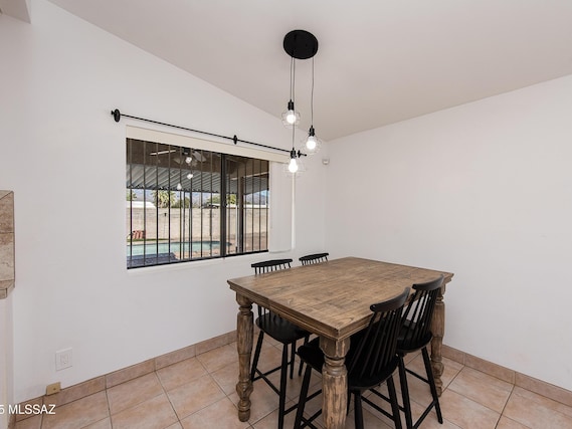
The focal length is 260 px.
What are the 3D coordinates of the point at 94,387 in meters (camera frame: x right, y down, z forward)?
(-1.45, 1.31, 1.97)

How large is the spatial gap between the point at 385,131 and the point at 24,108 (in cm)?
311

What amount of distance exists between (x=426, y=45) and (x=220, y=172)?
207 cm

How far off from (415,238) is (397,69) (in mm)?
1601

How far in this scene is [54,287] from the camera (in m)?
1.83

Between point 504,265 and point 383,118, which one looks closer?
point 504,265

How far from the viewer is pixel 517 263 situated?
2.04m

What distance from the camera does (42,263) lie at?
1790mm

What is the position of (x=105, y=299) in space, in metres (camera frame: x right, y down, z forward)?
(-1.41, 0.67, 2.02)

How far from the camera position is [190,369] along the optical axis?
2281 mm

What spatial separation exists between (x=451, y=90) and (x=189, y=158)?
2.46 m

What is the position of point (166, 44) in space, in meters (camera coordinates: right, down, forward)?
(-0.96, -1.36, 2.07)

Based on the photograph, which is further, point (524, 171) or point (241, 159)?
point (241, 159)

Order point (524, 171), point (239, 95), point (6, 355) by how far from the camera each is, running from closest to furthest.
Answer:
point (6, 355) → point (524, 171) → point (239, 95)

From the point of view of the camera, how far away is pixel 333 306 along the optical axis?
1.39 metres

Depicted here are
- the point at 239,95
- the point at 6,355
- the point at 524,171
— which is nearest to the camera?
the point at 6,355

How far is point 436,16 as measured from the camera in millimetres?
1549

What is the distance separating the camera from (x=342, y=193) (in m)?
3.42

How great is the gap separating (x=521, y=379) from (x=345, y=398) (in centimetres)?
188

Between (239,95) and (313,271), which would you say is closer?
(313,271)

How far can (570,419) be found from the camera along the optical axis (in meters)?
1.70

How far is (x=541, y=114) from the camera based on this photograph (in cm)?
193

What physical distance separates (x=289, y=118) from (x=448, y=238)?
6.23 feet
